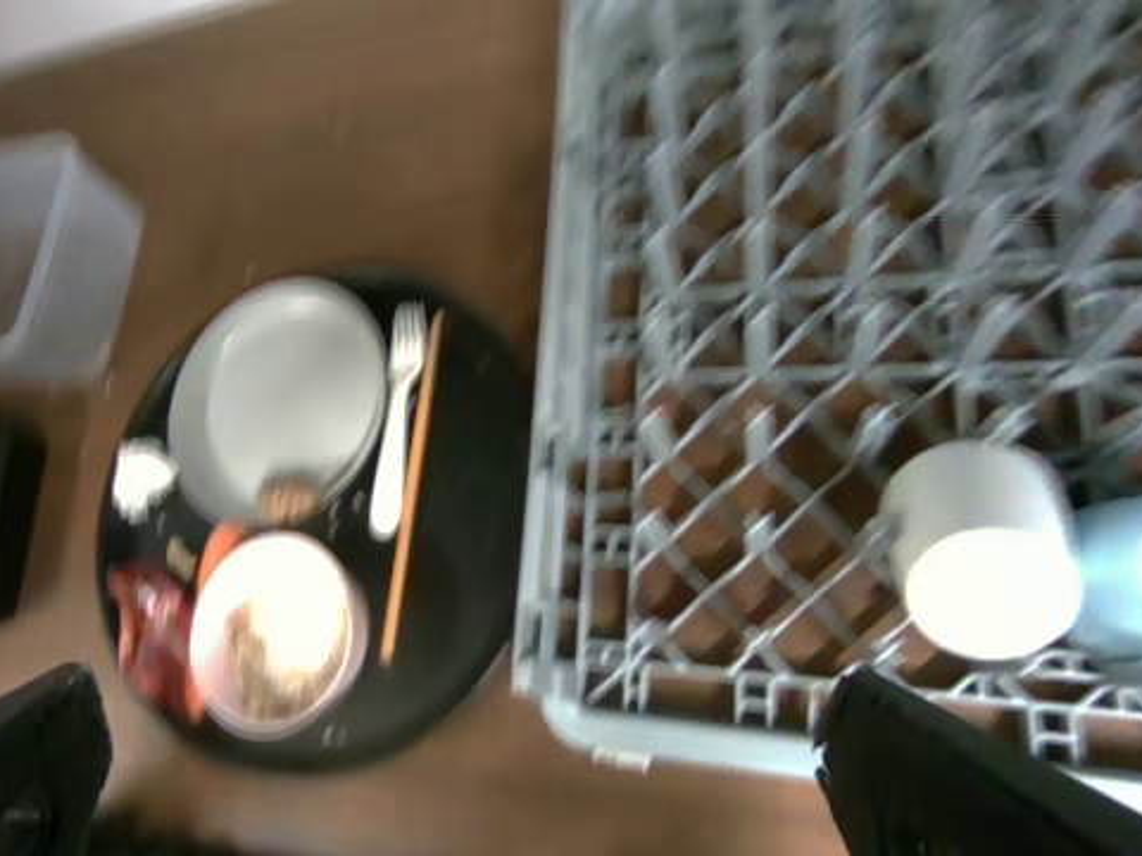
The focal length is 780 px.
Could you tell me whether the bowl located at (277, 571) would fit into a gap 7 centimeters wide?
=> nope
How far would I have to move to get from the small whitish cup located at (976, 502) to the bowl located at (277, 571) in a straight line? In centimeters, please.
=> 40.0
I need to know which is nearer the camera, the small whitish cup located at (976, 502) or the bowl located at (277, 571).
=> small whitish cup
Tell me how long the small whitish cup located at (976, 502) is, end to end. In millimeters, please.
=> 97
